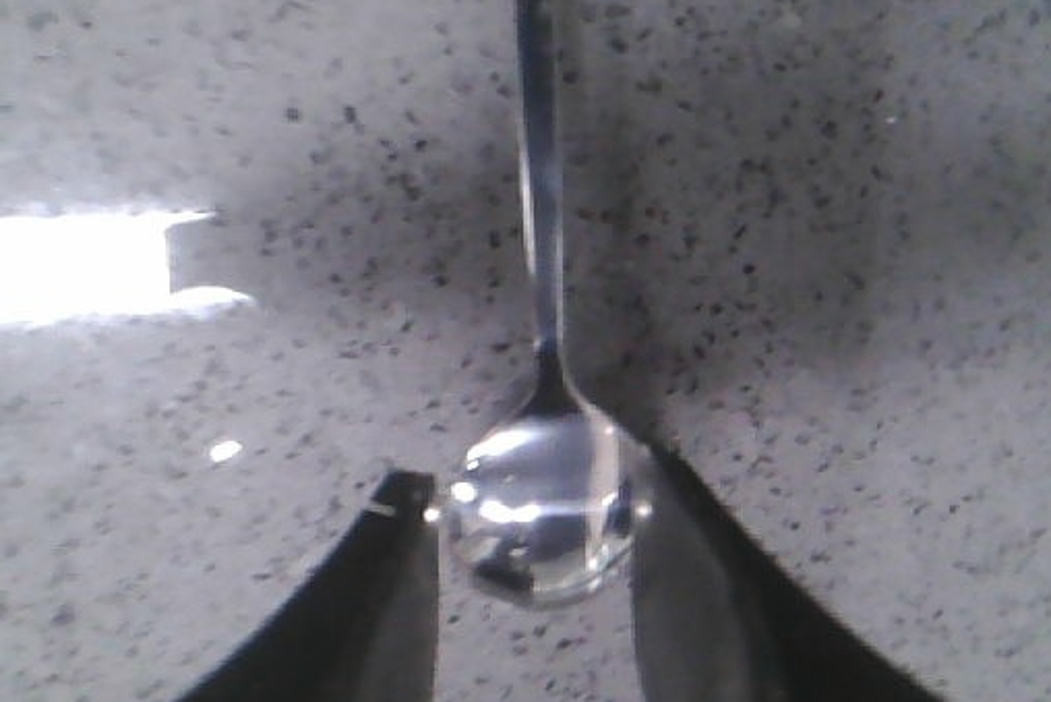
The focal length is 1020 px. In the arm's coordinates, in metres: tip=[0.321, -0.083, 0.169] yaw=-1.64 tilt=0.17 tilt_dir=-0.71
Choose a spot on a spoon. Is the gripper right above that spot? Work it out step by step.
Spoon: pixel (541, 495)
Spot straight below the gripper: (509, 372)
Gap right in the picture ≈ 0.005 m
Gap up in the picture ≈ -0.022 m
Picture right, in the arm's axes = (cos(yaw), sin(yaw)) = (cos(-1.64), sin(-1.64)) = (-0.069, -0.998)
Picture up, in the arm's axes = (-sin(yaw), cos(yaw)) = (0.998, -0.069)
Move = gap right · picture right + gap up · picture up = 0.005 · (-0.069, -0.998) + (-0.022) · (0.998, -0.069) = (-0.022, -0.003) m
Target = tip + move = (0.321, -0.083) + (-0.022, -0.003) = (0.299, -0.086) m
Distance to move = √((-0.022)² + (-0.003)²) = 0.022 m
Lined up (within 0.02 m)? 0.022 ≥ 0.02, so no
